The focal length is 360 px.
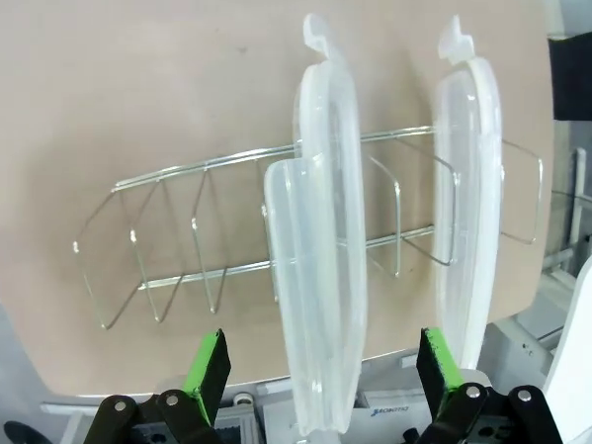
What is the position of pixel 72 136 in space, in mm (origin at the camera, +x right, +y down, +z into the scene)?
(-178, -68, 243)

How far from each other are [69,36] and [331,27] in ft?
0.68

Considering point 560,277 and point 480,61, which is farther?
point 560,277

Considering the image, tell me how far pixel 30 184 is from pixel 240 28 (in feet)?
0.71

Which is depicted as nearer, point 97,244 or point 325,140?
point 325,140

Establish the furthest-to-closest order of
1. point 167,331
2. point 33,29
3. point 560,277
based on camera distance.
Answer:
1. point 560,277
2. point 167,331
3. point 33,29

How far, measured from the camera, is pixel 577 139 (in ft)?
4.15

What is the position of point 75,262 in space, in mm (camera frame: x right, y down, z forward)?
(-195, 35, 274)

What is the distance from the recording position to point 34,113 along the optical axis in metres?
0.23

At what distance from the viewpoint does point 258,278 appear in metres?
0.30

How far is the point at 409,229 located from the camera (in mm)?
306

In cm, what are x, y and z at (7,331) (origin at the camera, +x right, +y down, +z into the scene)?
(-128.3, 48.0, 116.5)

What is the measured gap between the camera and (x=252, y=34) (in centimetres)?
24.0

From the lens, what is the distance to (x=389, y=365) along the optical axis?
1489 mm

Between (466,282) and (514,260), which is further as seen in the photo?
(514,260)

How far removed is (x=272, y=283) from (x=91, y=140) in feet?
0.63

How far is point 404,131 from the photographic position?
0.28 meters

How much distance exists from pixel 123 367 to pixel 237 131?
0.26 meters

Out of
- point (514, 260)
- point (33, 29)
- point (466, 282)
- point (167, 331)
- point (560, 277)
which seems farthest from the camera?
point (560, 277)

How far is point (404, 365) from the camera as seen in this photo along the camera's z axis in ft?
4.91

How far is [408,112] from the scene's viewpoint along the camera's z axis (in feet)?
0.90

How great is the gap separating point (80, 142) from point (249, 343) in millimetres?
230

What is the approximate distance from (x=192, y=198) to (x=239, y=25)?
0.14m
